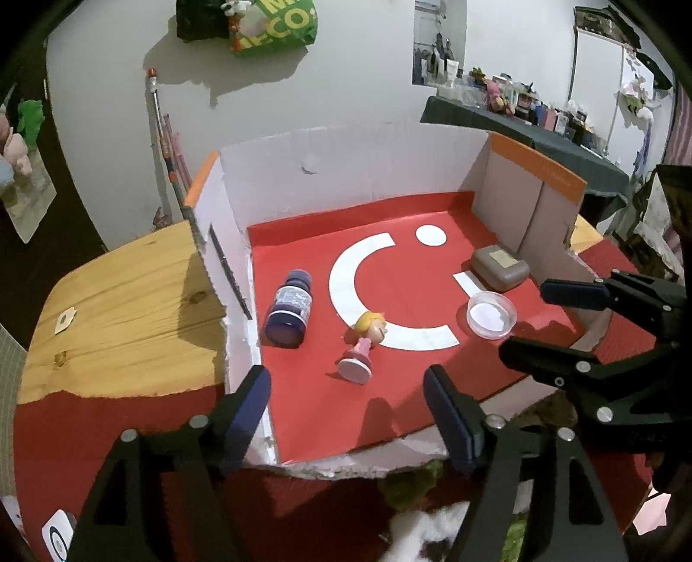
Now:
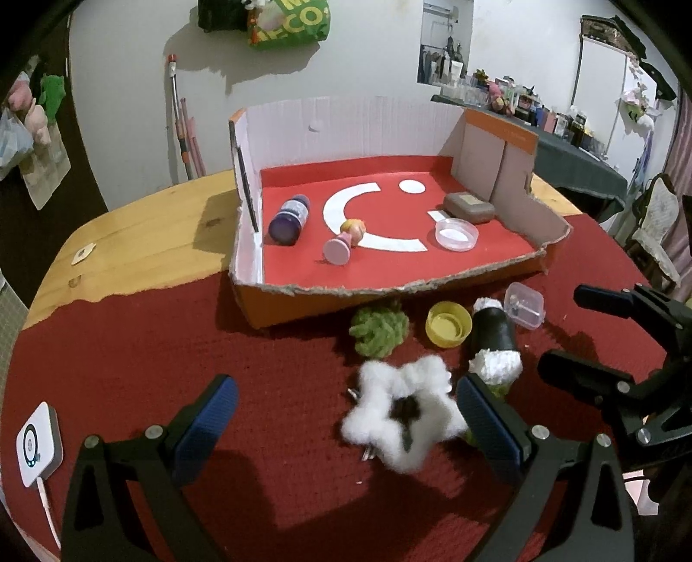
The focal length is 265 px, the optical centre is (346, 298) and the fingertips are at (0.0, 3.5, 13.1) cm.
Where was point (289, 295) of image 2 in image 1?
[310, 479]
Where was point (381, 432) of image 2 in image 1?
out of view
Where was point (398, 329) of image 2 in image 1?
[433, 476]
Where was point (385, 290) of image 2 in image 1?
[422, 455]
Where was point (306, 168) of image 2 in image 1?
[303, 221]
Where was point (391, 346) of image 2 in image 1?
[425, 492]
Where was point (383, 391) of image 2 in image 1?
[415, 537]
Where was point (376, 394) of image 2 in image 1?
[408, 543]
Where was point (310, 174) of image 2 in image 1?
[309, 227]
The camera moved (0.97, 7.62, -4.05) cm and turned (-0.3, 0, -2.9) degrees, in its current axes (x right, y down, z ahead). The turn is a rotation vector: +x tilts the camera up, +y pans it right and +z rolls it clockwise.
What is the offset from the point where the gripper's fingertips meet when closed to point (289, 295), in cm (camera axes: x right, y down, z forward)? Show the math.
Same point in image 1: (310, 479)
Lens distortion: too large to triangulate
Estimated depth: about 13.3 cm
Right of the camera = (x - centre x) * depth / focal length = (289 - 346) * 13.3 / 265 = -2.9 cm
Down from the camera = (y - centre y) * depth / focal length = (295 - 298) * 13.3 / 265 = -0.2 cm
From the fingertips = (right, down, depth) - fingertips = (-2.9, -0.2, 13.3) - (0.0, 3.5, 13.1) = (-2.9, -3.7, 0.2) cm
Between the fingers? no
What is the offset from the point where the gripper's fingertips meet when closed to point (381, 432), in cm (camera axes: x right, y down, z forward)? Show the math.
Same point in image 1: out of view, so can't triangulate
Estimated depth: about 11.7 cm
Right of the camera: about 1.7 cm
Down from the camera: about 6.6 cm
From the fingertips = (right, down, depth) - fingertips = (1.7, 6.6, 11.7) - (0.0, 3.5, 13.1) = (1.7, 3.1, -1.4) cm
Between the fingers? no
